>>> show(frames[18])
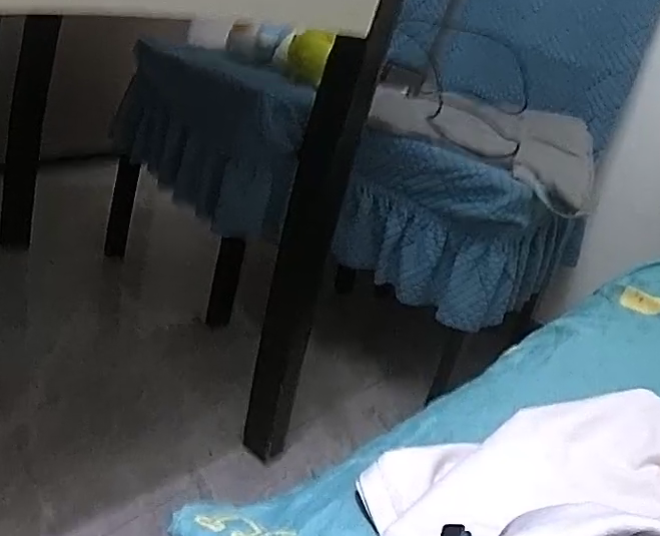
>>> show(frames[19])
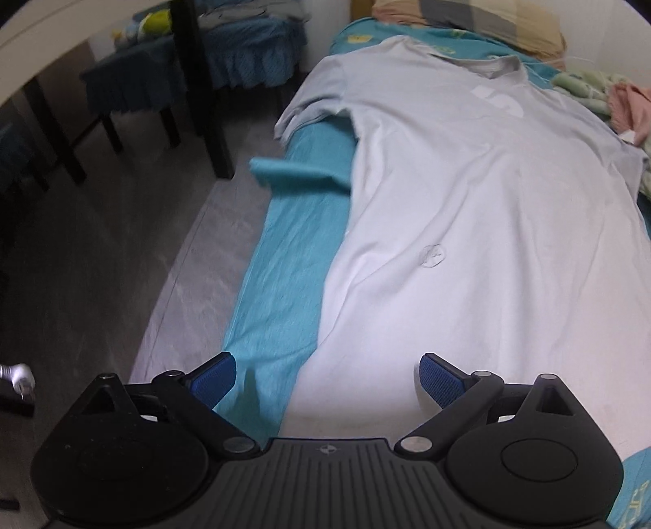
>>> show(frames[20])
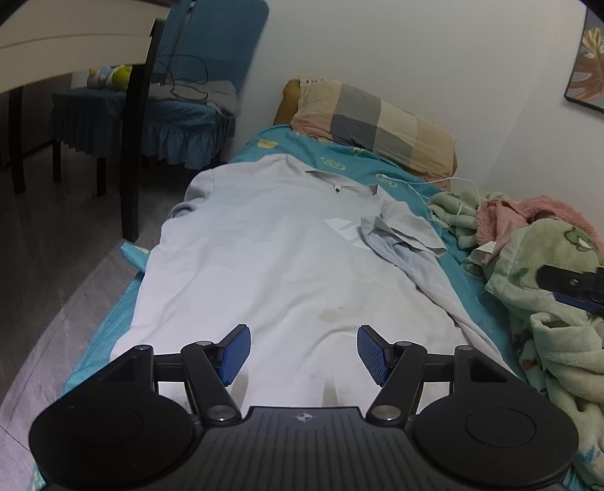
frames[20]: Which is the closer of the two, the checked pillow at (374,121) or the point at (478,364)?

The point at (478,364).

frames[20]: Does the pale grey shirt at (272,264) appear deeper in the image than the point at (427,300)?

Nope.

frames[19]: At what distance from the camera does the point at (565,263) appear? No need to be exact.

207 millimetres.

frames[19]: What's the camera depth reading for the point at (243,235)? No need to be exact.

751 millimetres.

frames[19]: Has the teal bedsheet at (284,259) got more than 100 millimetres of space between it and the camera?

Yep.

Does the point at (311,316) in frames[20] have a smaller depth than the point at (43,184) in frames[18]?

Yep.

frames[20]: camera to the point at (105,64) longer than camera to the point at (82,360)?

Yep.

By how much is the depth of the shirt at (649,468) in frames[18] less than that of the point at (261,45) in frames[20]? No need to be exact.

616 millimetres.

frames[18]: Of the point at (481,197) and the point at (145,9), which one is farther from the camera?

The point at (481,197).

